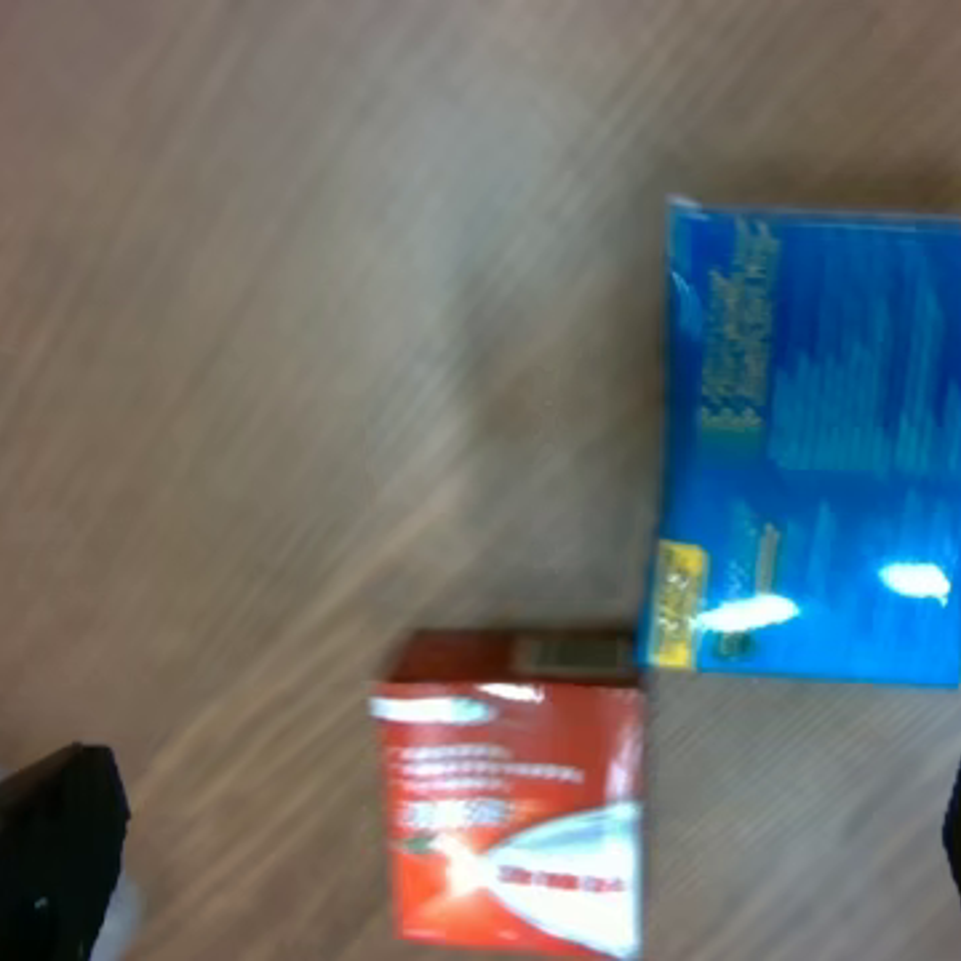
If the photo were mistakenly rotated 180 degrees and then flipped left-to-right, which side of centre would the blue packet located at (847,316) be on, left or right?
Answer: right
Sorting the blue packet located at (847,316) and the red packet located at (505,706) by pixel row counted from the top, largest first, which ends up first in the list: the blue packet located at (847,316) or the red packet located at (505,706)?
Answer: the red packet
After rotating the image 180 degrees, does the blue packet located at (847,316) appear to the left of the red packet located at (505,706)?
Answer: yes
